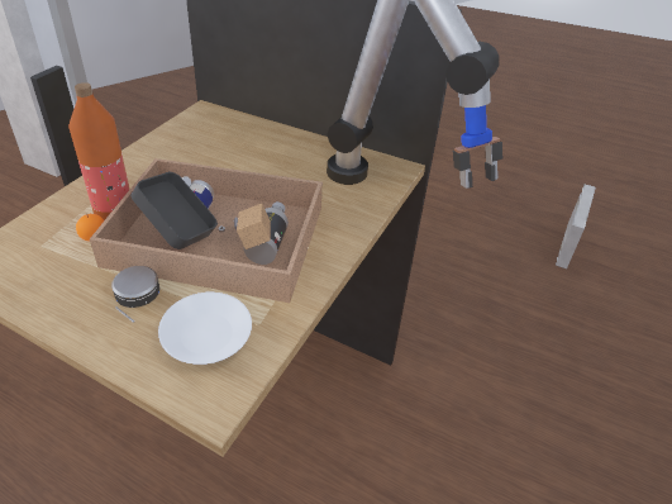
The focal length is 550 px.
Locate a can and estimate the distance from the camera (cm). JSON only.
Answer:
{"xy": [136, 286], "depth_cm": 99.5}

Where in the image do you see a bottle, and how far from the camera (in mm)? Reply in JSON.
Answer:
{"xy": [98, 152], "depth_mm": 1047}

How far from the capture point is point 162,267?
103.9 centimetres

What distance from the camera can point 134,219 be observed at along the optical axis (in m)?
1.180

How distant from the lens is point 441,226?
8.409ft

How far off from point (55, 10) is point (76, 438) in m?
1.719

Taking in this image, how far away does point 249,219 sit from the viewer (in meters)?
1.031

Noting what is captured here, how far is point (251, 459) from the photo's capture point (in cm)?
167.5

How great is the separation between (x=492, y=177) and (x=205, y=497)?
46.27 inches

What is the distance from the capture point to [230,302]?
1.003m

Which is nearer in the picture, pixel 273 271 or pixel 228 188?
pixel 273 271

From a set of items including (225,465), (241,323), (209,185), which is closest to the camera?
(241,323)

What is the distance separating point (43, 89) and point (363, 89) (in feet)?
4.856

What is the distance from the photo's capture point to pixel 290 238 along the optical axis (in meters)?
1.171

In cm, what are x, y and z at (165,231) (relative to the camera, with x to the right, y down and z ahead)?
(-32.8, -4.0, 103.1)

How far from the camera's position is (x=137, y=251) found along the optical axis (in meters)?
1.022

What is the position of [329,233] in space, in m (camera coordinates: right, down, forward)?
(-0.015, -0.041, 1.195)

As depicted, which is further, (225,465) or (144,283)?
(225,465)

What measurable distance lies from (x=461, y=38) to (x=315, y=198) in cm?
41.8

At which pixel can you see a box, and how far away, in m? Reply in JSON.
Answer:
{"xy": [253, 226], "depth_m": 1.011}

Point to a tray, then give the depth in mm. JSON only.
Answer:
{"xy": [174, 209], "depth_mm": 1096}
